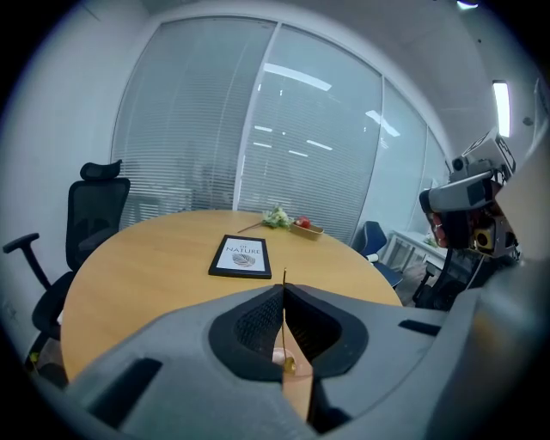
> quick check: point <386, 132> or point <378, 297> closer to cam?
point <378, 297>
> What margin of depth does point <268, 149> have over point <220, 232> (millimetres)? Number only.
269
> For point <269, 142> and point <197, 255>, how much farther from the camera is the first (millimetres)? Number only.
417
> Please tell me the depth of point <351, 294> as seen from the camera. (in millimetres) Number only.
288
